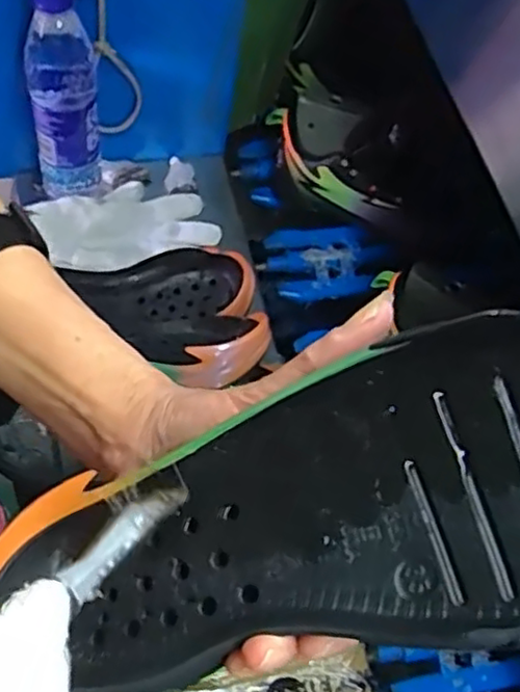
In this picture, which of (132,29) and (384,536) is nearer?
(384,536)

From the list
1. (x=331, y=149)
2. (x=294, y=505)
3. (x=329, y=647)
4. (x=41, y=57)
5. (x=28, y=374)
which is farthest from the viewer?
(x=331, y=149)

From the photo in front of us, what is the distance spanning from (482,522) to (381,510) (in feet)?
0.10

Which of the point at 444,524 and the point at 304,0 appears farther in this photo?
the point at 304,0

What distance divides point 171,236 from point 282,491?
545 mm

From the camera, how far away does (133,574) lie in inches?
10.03

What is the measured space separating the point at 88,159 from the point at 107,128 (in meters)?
0.07

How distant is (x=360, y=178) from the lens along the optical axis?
777mm

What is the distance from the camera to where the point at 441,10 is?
1.488ft

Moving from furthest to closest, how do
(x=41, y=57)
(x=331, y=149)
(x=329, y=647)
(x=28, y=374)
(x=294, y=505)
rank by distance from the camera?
(x=331, y=149)
(x=41, y=57)
(x=28, y=374)
(x=294, y=505)
(x=329, y=647)

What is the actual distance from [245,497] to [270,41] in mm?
660

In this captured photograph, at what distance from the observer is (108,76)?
707mm

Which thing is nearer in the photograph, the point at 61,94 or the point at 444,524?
the point at 444,524

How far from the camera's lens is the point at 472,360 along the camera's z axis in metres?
0.22

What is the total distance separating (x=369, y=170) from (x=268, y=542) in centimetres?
59.7

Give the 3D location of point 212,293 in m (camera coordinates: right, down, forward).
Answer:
(-0.044, -0.044, 0.631)

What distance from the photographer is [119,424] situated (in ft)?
0.93

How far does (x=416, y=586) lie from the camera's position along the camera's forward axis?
214 mm

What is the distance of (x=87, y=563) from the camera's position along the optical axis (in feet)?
0.73

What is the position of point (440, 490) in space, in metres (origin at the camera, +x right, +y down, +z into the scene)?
(0.056, 0.047, 0.224)

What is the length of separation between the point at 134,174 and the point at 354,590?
648 millimetres

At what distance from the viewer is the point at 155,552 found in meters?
0.25

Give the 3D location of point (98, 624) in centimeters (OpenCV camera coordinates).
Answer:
(-6.2, 10.7, 25.3)
